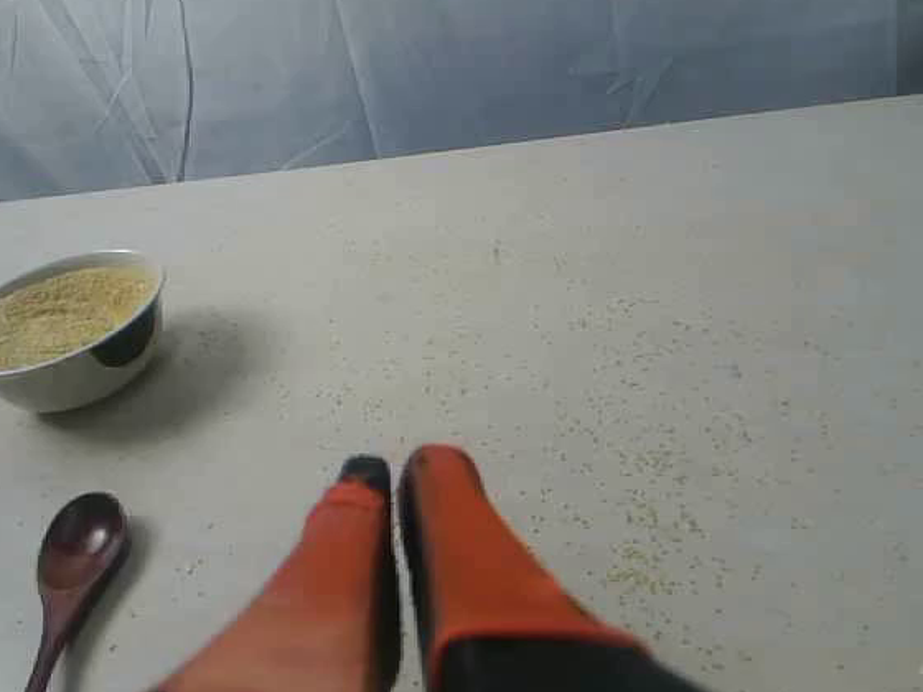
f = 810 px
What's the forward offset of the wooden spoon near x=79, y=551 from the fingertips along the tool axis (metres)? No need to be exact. About 0.21 metres
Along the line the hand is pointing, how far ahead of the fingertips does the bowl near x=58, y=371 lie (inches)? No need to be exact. About 11 inches
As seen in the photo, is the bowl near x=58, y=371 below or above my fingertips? Above
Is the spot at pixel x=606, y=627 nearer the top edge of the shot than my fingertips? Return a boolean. False
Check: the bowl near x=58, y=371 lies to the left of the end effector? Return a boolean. True
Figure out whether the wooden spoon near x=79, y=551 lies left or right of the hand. Left
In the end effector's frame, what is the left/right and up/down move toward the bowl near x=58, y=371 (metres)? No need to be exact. 0.17 metres to the left and 0.11 metres down
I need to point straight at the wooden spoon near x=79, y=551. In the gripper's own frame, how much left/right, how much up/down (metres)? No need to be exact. 0.14 metres to the left and 0.16 metres down
